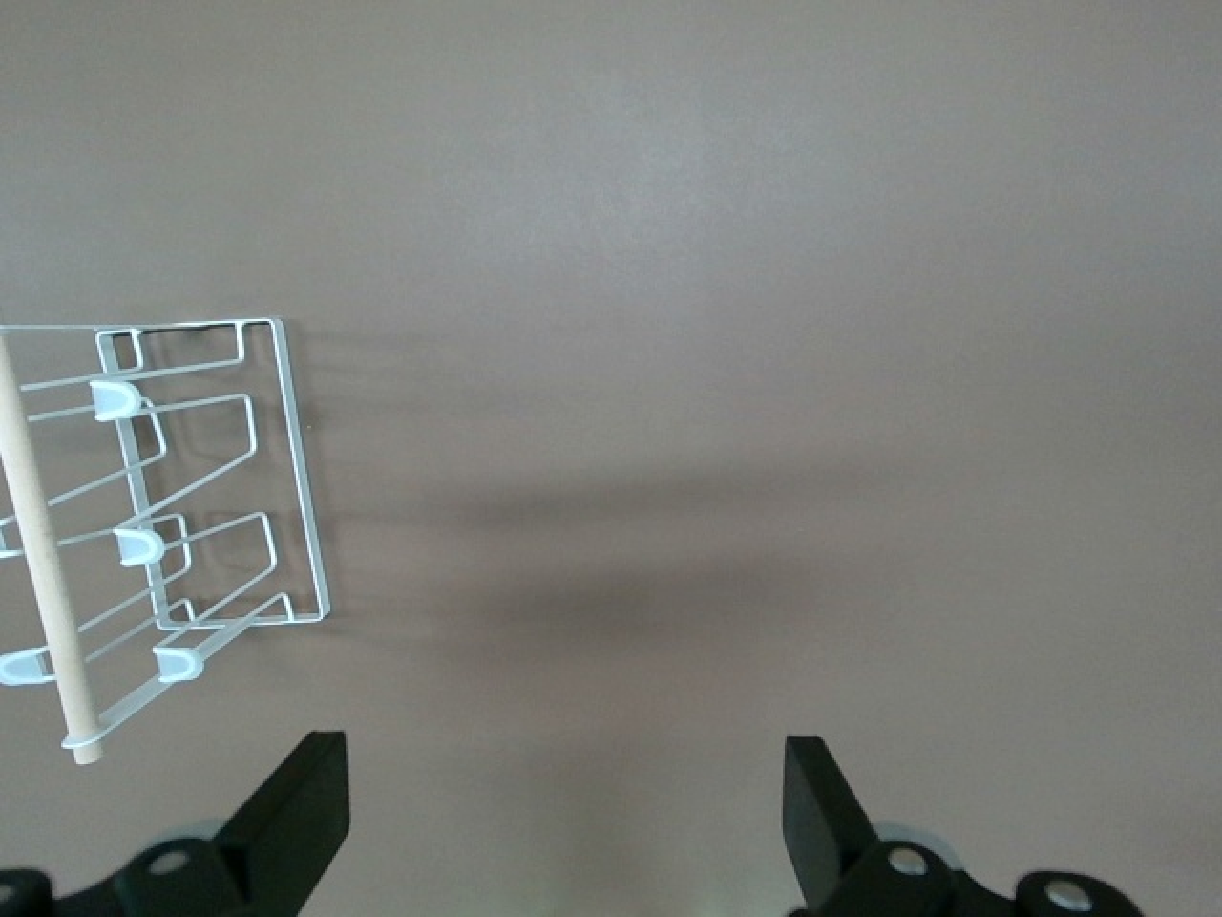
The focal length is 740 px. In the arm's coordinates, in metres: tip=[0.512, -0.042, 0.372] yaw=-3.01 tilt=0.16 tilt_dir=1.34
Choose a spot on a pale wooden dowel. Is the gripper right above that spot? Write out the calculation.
Pale wooden dowel: pixel (41, 545)
Going straight down, the gripper lands at: (632, 429)
Offset right in the picture ≈ -0.304 m
Offset up in the picture ≈ -0.026 m
Picture right, in the arm's axes = (cos(yaw), sin(yaw)) = (cos(-3.01), sin(-3.01)) = (-0.991, -0.131)
Picture up, in the arm's axes = (-sin(yaw), cos(yaw)) = (0.131, -0.991)
Move = offset right × picture right + offset up × picture up = -0.304 × (-0.991, -0.131) + (-0.026) × (0.131, -0.991) = (0.298, 0.066) m
New position = tip + move = (0.512, -0.042) + (0.298, 0.066) = (0.810, 0.024) m
Distance to move = √(0.298² + 0.066²) = 0.305 m
Lined up (within 0.02 m)? 0.305 ≥ 0.02, so no
